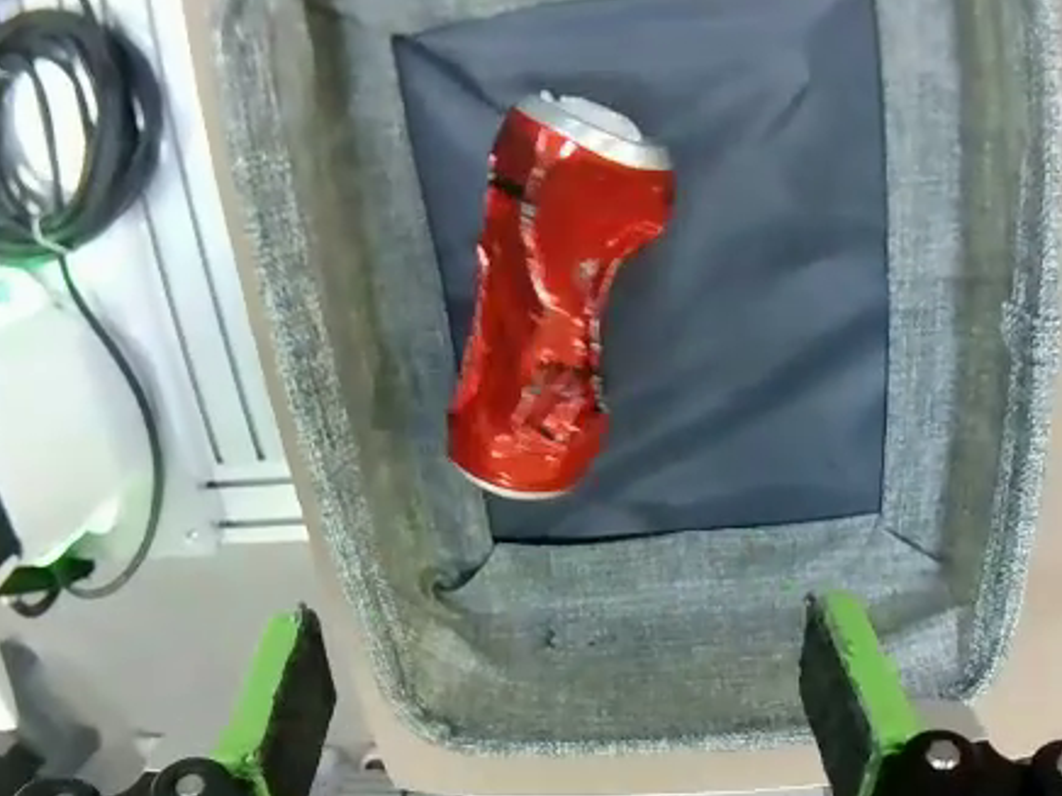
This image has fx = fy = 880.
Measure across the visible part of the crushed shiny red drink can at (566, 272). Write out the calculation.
Actual size: about 13.0 cm
Edges: (530, 496), (594, 102)
Apparent size = sqrt((594 - 530)^2 + (496 - 102)^2) = 399 px
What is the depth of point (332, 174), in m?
0.28
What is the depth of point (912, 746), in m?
0.10
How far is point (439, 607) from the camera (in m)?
0.35
